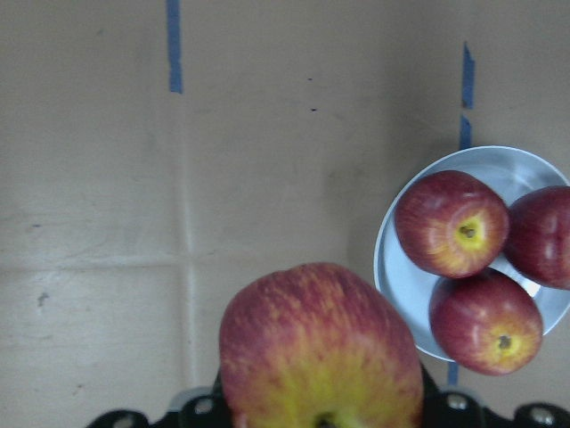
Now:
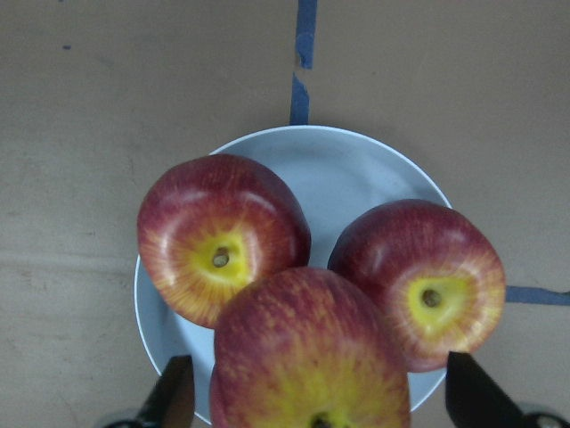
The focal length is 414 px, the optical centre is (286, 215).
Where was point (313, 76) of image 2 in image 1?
[474, 113]
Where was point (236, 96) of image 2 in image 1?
[425, 131]
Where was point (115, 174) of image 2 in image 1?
[346, 190]
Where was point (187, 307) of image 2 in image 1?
[450, 263]
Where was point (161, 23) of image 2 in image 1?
[375, 88]
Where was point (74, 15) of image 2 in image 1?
[318, 88]
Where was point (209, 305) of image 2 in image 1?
[464, 261]
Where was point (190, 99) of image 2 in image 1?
[395, 136]
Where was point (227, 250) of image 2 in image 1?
[474, 227]
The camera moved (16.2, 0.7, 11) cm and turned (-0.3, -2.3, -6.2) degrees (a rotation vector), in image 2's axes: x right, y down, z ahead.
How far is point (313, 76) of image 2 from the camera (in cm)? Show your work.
Same point in image 1: (474, 113)
Lens distortion: small
Without the rotation = (474, 113) rotated by (0.3, 2.3, 6.2) degrees = (505, 131)
Disparity in x = 505 - 313 = 192 px
Pixels from centre = 505 - 286 = 219 px
Depth = (focal length × move right - pixels from centre × move ahead) / disparity = (414 × 16.2 - 219 × 11) / 192 = (6706.8 - 2409) / 192 = 4297.8 / 192 = 22.4 cm
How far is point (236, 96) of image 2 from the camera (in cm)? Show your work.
Same point in image 1: (425, 131)
Lens distortion: small
Without the rotation = (425, 131) rotated by (0.3, 2.3, 6.2) degrees = (452, 144)
Disparity in x = 452 - 236 = 216 px
Pixels from centre = 452 - 286 = 166 px
Depth = (focal length × move right - pixels from centre × move ahead) / disparity = (414 × 16.2 - 166 × 11) / 216 = (6706.8 - 1826) / 216 = 4880.8 / 216 = 22.6 cm
